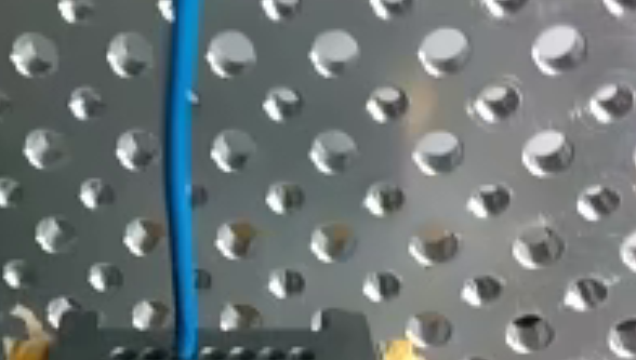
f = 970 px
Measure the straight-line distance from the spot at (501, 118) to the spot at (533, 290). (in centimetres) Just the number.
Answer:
3.8
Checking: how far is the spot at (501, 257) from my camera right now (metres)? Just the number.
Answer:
0.203
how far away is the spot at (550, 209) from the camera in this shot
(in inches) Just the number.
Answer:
7.8
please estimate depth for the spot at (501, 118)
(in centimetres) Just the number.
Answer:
19.2
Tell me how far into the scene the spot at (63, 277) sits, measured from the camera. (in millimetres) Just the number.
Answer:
211
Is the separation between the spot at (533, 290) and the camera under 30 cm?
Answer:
Yes.
